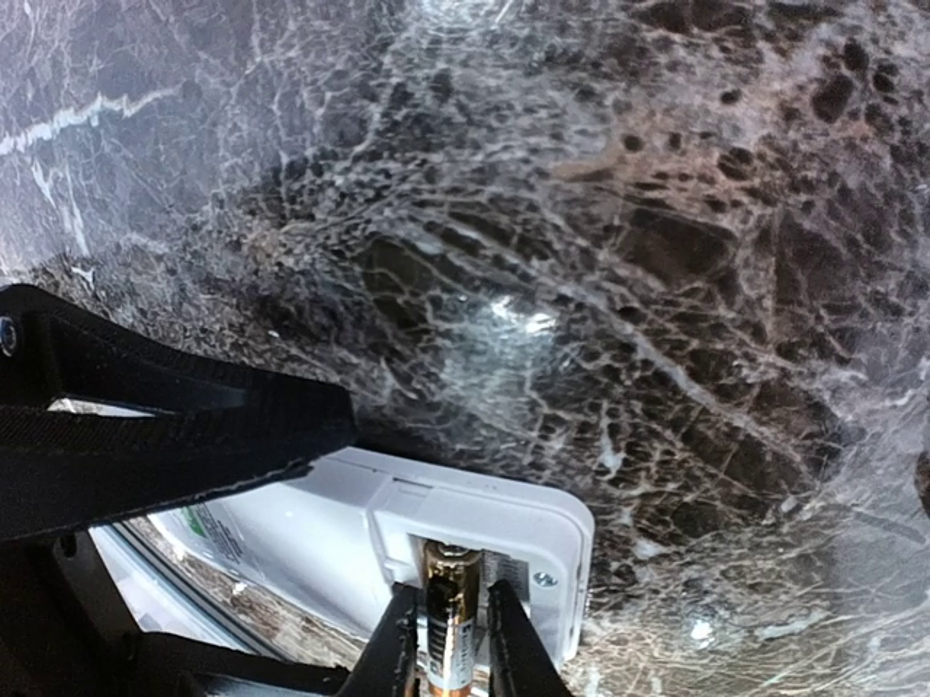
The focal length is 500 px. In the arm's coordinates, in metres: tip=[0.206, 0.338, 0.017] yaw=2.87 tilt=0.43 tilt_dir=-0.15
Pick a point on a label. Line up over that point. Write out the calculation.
Label: pixel (451, 667)
Going straight down, the gripper lands at: (453, 601)
Gap right in the picture ~ 0.004 m
Gap up in the picture ~ -0.010 m
Picture right, in the arm's axes = (cos(yaw), sin(yaw)) = (cos(2.87), sin(2.87)) = (-0.963, 0.268)
Picture up, in the arm's axes = (-sin(yaw), cos(yaw)) = (-0.268, -0.963)
Move = gap right * picture right + gap up * picture up = 0.004 * (-0.963, 0.268) + (-0.010) * (-0.268, -0.963) = (-0.001, 0.011) m
Goal = tip + move = (0.206, 0.338) + (-0.001, 0.011) = (0.205, 0.349) m
Distance to move = sqrt((-0.001)**2 + 0.011**2) = 0.011 m
Lined up before the move (within 0.02 m)? 0.011 < 0.02, so yes
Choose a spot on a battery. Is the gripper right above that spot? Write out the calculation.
Battery: pixel (454, 567)
Going straight down, the gripper lands at: (453, 601)
Gap right in the picture ~ 0.002 m
Gap up in the picture ~ 0.019 m
Picture right, in the arm's axes = (cos(yaw), sin(yaw)) = (cos(2.87), sin(2.87)) = (-0.963, 0.268)
Picture up, in the arm's axes = (-sin(yaw), cos(yaw)) = (-0.268, -0.963)
Move = gap right * picture right + gap up * picture up = 0.002 * (-0.963, 0.268) + 0.019 * (-0.268, -0.963) = (-0.007, -0.018) m
Goal = tip + move = (0.206, 0.338) + (-0.007, -0.018) = (0.199, 0.320) m
Distance to move = sqrt((-0.007)**2 + (-0.018)**2) = 0.019 m
Lined up (within 0.02 m)? 0.019 < 0.02, so yes
